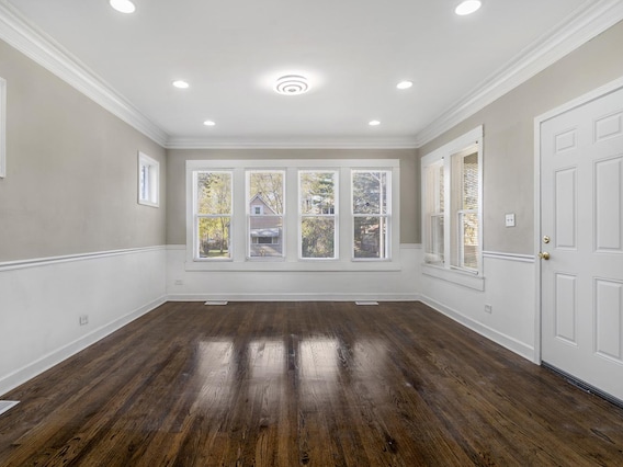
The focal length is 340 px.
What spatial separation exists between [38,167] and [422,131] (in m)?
4.97

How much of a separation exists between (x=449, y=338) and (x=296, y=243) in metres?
2.86

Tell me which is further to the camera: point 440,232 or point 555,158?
point 440,232

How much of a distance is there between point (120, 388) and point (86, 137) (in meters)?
2.55

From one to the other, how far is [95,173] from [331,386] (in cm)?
332

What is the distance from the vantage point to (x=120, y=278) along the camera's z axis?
4.18 m

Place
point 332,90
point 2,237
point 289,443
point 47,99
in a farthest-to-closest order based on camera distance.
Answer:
1. point 332,90
2. point 47,99
3. point 2,237
4. point 289,443

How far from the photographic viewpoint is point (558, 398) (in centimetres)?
244

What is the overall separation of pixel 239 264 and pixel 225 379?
3163mm

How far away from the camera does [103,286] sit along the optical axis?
3.81 meters

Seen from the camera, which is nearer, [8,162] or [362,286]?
[8,162]

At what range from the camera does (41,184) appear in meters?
2.88

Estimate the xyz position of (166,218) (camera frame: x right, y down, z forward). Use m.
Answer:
(-2.49, -0.25, 5.74)

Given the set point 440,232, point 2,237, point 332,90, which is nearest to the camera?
point 2,237

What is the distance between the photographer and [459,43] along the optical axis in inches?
113

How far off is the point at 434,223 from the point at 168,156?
4.58m

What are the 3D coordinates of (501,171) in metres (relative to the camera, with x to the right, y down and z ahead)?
(2.02, -0.66, 3.61)

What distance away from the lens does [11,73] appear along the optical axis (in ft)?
8.40

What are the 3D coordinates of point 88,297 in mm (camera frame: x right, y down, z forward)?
(-2352, 675, 3530)

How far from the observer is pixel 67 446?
186 cm

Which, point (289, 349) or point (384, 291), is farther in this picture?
point (384, 291)

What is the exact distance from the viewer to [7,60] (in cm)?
252

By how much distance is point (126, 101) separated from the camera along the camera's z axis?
13.5 feet
